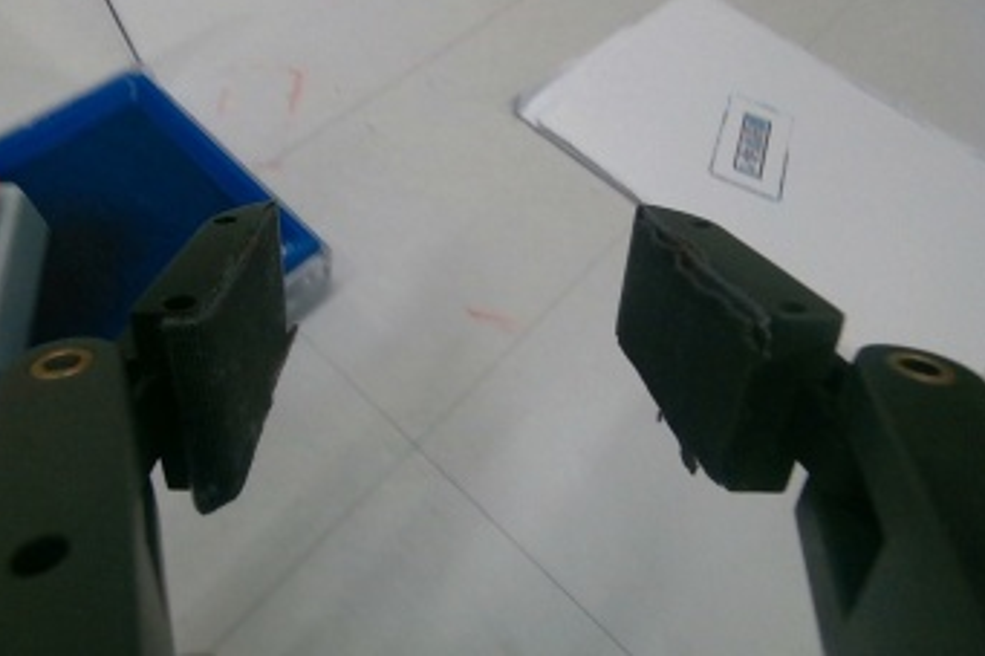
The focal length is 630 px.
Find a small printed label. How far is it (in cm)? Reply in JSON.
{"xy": [755, 128], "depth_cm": 21.5}
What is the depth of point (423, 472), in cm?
15.2
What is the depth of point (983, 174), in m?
0.215
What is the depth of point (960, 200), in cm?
20.9
